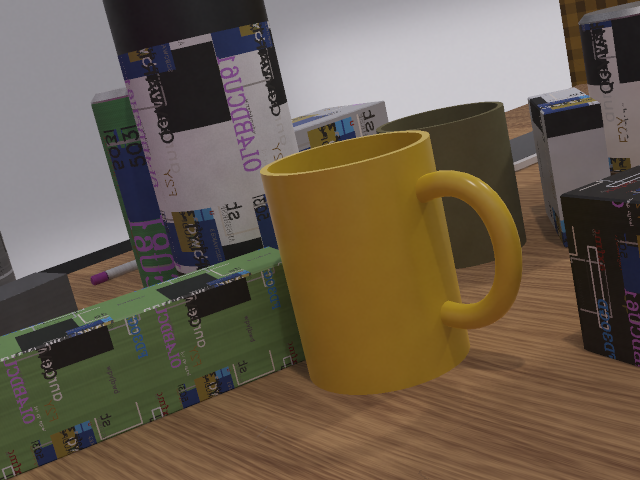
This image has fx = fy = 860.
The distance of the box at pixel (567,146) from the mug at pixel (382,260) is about 0.171 metres.
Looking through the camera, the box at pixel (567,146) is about 0.446 metres away.
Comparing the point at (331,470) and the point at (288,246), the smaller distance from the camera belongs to the point at (331,470).
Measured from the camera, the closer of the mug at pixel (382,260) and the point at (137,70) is the mug at pixel (382,260).
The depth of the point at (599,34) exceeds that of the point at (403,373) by 0.219 metres.
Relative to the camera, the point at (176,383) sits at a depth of 0.362 metres.
